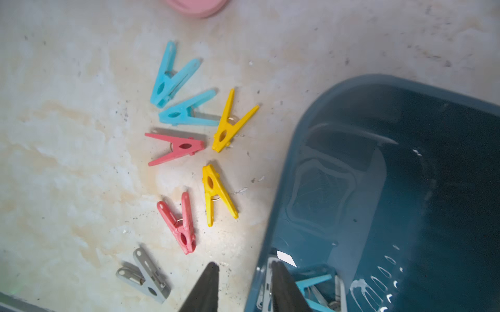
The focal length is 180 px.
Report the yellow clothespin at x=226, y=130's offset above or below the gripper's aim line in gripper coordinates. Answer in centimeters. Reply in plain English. The up/down move of the end effector in its own frame that lines it up with the yellow clothespin at x=226, y=130 is 4 cm up.
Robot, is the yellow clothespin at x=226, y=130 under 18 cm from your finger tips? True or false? True
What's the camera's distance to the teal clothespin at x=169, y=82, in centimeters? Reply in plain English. 16 cm.
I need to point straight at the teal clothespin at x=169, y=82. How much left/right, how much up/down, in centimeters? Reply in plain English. The move is 7 cm to the left and 8 cm up.
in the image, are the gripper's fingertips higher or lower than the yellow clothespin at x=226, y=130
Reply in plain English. The gripper's fingertips are lower in the image.
